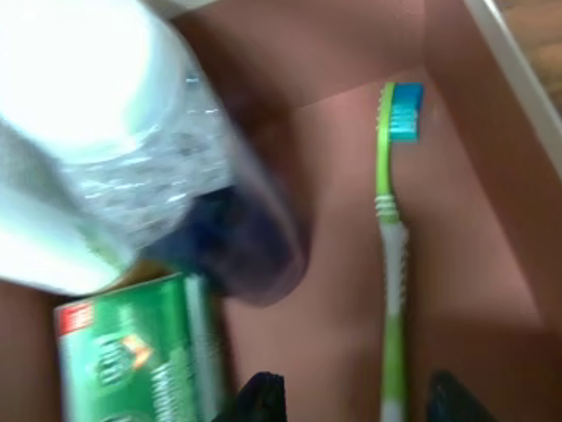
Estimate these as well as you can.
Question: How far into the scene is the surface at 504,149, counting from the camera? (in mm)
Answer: 161 mm

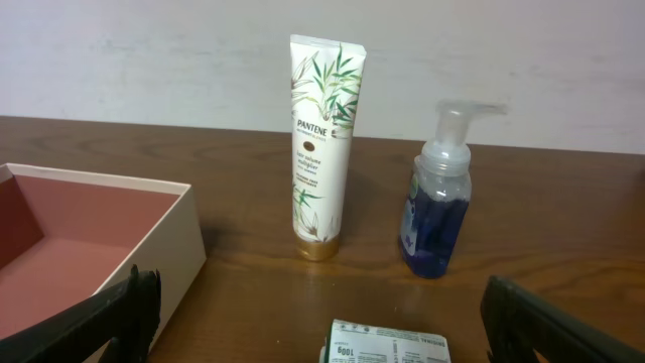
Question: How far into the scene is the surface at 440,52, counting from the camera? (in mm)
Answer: 526 mm

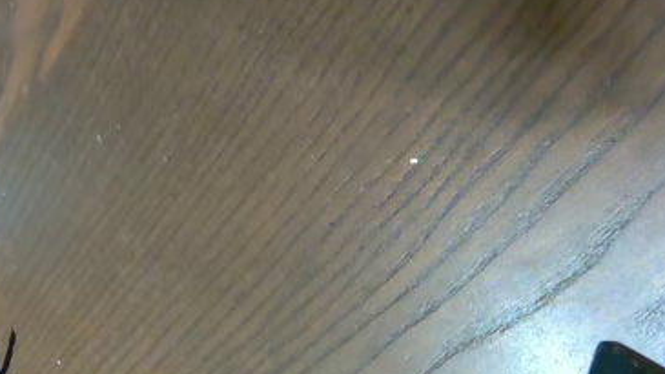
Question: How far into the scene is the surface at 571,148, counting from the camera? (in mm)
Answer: 151 mm

